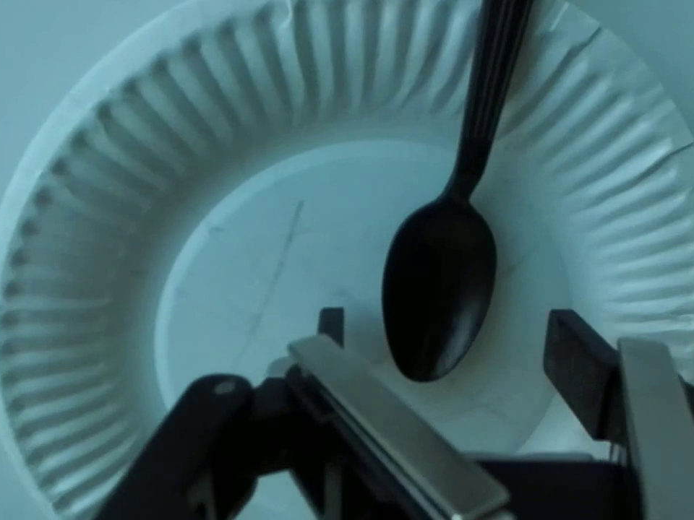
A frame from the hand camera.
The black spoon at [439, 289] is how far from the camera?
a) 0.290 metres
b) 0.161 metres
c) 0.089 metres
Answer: b)
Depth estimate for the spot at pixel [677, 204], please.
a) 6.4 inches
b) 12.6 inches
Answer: a)
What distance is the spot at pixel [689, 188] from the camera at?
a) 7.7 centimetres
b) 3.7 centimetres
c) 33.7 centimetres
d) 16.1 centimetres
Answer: d)
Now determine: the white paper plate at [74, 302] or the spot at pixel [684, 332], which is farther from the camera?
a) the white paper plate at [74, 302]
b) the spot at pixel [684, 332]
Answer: b)
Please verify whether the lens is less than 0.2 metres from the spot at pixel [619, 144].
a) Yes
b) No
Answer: a)
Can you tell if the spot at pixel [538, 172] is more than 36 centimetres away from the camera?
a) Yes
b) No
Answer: b)
